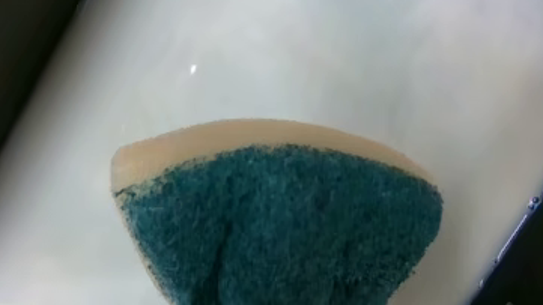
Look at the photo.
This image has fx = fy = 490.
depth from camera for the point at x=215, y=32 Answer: Around 162 mm.
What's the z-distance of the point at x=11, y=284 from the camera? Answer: Around 162 mm.
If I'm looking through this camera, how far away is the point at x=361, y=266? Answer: Around 89 mm.
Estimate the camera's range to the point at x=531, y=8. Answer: Around 171 mm.
